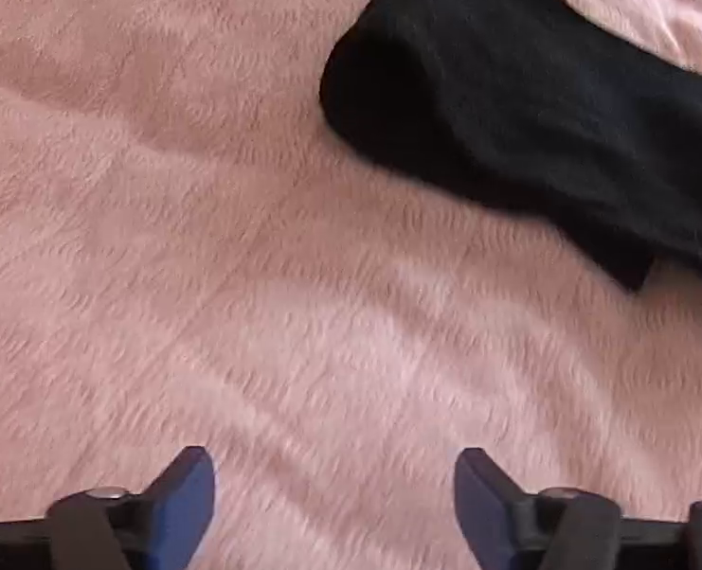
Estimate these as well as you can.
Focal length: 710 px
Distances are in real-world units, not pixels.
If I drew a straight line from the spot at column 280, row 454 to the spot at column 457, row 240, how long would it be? 10.5 cm
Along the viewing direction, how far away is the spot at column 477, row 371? 22.8 cm
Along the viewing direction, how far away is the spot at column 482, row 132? 26.8 cm
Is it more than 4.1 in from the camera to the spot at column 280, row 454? yep
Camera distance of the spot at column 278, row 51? 29.1 cm
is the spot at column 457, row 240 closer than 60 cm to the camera yep
